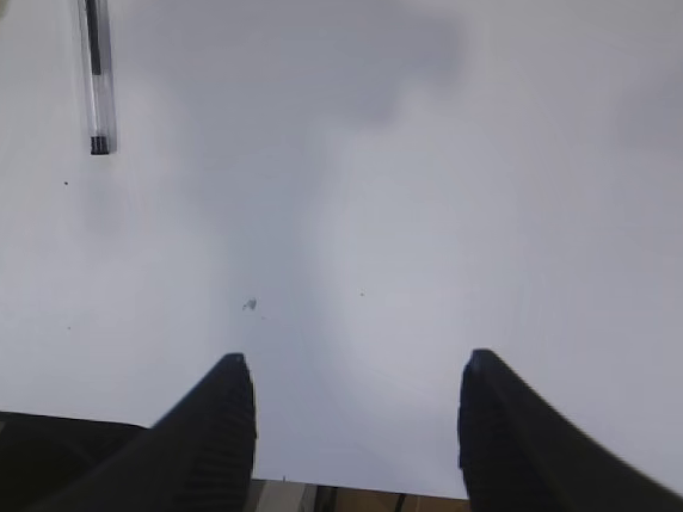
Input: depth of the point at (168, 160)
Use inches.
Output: 11.3
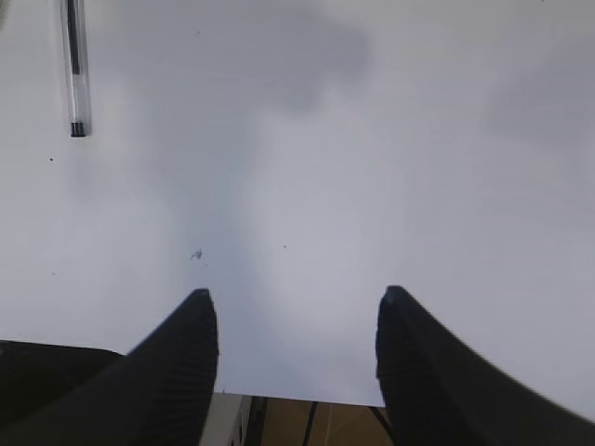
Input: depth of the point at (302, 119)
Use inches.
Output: 11.1
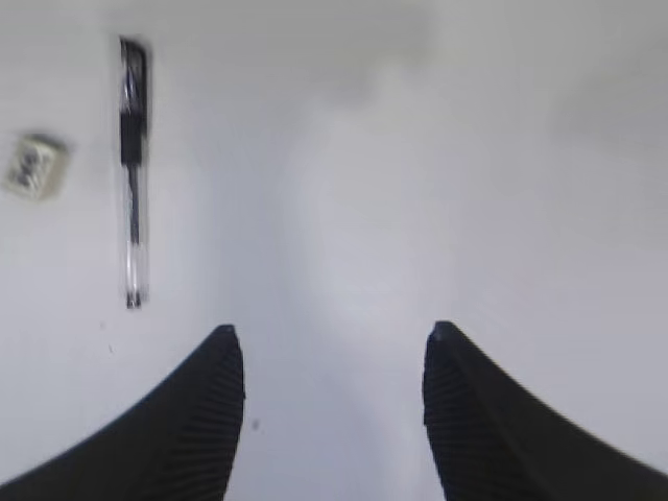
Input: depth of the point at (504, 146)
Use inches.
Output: 10.9
